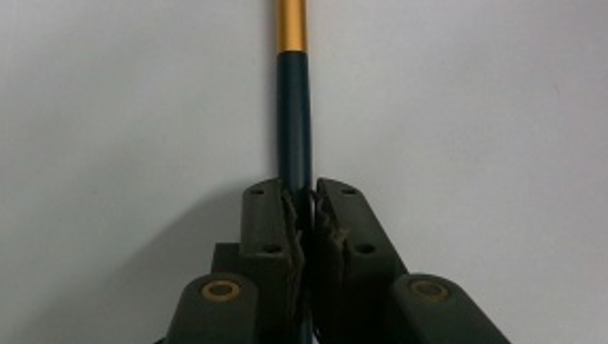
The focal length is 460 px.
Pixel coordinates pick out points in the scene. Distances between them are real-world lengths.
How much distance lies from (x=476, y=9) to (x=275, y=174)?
7.3 centimetres

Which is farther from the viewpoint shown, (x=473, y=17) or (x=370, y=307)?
(x=473, y=17)

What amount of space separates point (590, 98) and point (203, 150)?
0.343 ft

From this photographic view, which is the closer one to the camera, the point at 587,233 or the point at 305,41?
the point at 305,41

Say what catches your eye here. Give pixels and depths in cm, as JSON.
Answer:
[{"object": "handle", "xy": [294, 121], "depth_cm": 9.7}]

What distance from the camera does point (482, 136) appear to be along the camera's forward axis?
125 mm

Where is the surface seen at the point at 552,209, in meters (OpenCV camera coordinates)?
(0.064, 0.010, 0.125)

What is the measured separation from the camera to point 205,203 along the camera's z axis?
0.353 feet

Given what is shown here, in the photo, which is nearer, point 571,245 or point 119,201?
point 119,201

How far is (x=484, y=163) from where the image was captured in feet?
0.406

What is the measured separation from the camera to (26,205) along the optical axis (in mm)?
99

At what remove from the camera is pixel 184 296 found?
0.063 m

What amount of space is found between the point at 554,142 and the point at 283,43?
3.07 inches

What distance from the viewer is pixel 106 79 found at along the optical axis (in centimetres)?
10.8

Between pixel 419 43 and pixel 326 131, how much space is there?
3.5cm

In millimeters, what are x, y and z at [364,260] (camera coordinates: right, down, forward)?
(9, 14, 73)

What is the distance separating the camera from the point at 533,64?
5.17 inches

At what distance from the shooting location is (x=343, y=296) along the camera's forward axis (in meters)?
0.074
